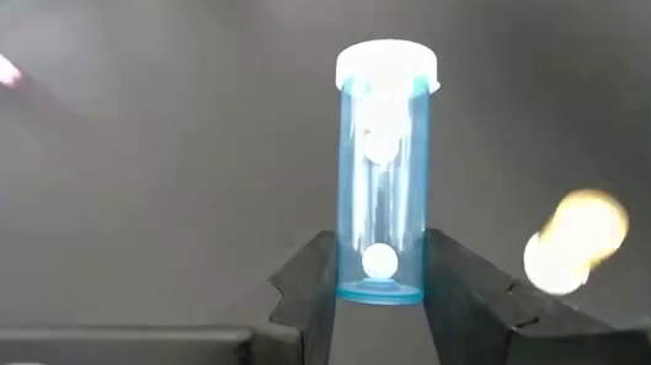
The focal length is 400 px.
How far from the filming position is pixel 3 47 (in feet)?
1.41

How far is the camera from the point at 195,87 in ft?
1.05

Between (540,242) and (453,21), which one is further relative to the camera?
(453,21)

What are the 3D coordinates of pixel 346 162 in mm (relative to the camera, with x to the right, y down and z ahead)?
(5, -5, 101)

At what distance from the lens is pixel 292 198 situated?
250mm

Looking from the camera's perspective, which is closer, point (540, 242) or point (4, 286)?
point (540, 242)

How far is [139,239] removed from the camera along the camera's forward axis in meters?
0.27

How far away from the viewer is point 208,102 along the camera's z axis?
0.31 meters

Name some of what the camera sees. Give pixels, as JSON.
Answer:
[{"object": "blue clear-plastic medicine bottle", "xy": [385, 175]}]

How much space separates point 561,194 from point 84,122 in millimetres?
360

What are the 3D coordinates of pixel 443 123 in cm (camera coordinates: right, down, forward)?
(7.2, -3.6, 24.2)

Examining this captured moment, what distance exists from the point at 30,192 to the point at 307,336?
0.35 meters

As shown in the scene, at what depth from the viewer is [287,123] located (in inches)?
10.90

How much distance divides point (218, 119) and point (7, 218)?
0.615 feet

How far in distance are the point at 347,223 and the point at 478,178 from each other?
0.481ft

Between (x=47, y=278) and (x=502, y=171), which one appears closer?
(x=502, y=171)

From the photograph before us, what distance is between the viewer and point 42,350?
0.04 meters

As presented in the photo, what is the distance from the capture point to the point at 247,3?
13.61 inches
